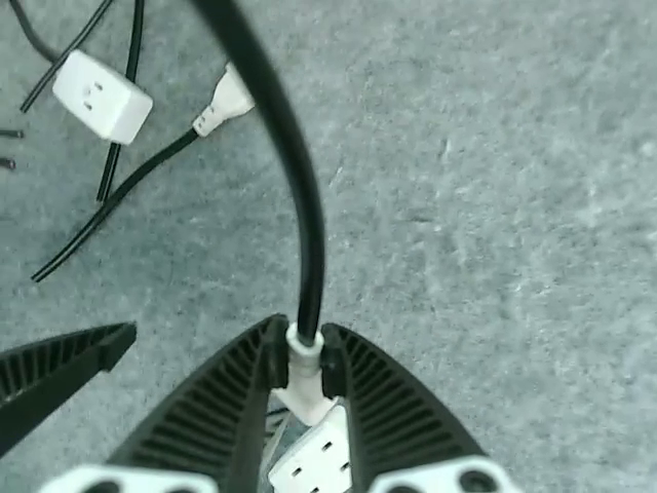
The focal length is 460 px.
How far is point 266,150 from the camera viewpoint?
238 millimetres

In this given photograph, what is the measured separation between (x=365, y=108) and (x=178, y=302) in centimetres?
14.2

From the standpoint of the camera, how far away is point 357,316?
225 millimetres

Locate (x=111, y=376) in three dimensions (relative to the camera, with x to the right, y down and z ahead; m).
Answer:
(-0.129, 0.073, 0.261)

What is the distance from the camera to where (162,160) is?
9.89 inches

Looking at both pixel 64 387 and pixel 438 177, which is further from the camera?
pixel 438 177

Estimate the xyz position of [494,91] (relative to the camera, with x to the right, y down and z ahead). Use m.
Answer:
(0.069, -0.070, 0.210)

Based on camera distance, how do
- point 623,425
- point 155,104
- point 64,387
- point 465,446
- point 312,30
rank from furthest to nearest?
point 155,104
point 312,30
point 623,425
point 64,387
point 465,446

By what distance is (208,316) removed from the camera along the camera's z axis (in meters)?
0.246

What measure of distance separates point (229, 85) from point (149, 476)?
0.199 metres

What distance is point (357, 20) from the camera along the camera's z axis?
0.227 m

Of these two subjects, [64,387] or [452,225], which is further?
[452,225]

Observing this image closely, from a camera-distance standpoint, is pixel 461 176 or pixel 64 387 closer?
pixel 64 387

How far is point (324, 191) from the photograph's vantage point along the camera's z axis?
229 millimetres

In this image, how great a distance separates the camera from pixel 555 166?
203 millimetres

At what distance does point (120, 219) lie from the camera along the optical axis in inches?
10.26

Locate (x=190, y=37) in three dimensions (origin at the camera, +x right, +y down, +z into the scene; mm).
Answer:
(-81, -113, 251)

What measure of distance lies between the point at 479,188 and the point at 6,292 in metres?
0.280

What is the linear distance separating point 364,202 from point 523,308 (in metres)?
0.086

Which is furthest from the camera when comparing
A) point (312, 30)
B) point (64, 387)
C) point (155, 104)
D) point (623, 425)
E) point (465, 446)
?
point (155, 104)

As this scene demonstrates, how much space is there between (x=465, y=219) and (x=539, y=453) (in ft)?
0.355

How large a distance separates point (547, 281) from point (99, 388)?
0.800 ft

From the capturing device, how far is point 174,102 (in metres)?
0.252
